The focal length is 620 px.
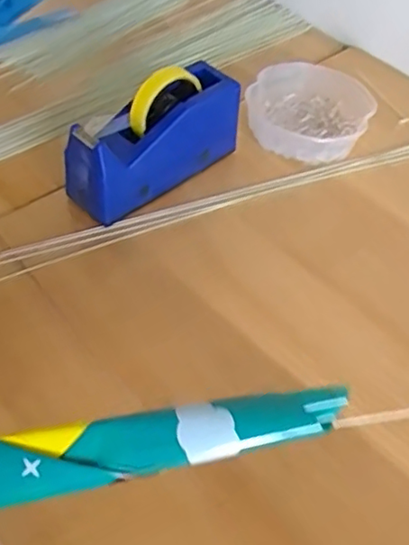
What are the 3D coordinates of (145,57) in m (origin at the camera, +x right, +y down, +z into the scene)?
(-0.086, -0.313, 0.900)

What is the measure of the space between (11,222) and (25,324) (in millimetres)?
147

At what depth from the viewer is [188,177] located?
711 mm

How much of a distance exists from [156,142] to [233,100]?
0.11 m

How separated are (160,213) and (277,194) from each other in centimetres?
13.5

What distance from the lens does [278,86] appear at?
0.82 m

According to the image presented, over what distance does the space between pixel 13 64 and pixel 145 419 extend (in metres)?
0.61

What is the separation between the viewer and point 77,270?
0.60m

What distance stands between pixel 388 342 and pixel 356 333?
0.03 metres

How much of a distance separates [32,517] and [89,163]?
1.071 ft

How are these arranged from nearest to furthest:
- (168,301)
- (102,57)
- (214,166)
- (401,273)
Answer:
(168,301), (401,273), (214,166), (102,57)

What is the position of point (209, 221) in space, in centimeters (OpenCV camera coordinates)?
(0.5, -5.5, 65.9)

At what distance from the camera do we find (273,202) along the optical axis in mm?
684

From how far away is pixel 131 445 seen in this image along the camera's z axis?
0.41m

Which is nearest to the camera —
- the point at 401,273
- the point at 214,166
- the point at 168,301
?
the point at 168,301

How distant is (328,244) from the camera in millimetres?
646

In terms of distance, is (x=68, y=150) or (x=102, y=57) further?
(x=102, y=57)

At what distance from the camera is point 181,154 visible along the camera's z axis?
663mm

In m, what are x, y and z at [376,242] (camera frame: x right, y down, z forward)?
(0.186, -0.032, 0.665)

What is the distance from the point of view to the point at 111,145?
61.4 cm

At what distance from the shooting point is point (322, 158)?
74.7cm

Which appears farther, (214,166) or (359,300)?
(214,166)

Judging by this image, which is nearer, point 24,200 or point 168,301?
point 168,301
